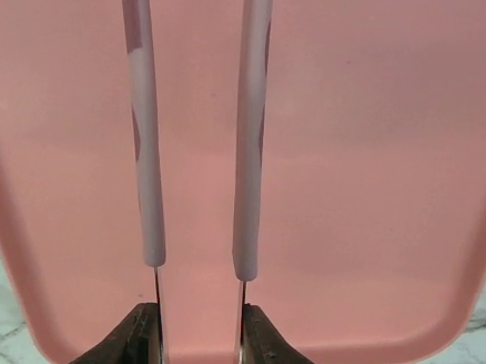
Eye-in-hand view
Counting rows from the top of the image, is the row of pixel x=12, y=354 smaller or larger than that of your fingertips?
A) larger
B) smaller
A
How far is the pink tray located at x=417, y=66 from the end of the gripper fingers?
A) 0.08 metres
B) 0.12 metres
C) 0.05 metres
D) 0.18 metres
B
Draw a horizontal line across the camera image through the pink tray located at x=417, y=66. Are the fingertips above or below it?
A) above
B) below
B
